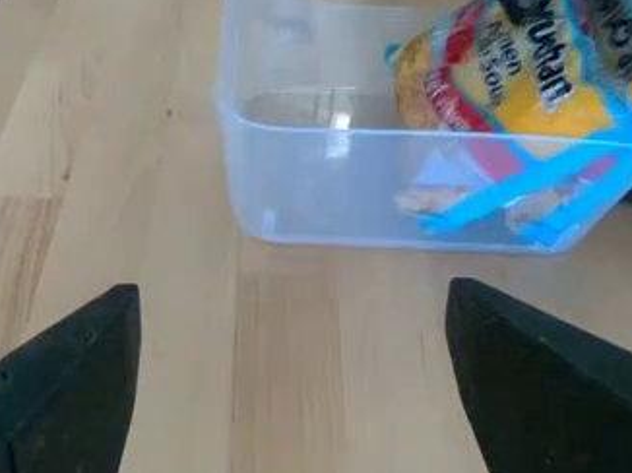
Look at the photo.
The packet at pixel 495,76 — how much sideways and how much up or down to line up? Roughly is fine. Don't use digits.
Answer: Right by eleven centimetres; up by one centimetre.
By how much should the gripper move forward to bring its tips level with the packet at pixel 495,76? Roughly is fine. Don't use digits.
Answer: Nineteen centimetres.
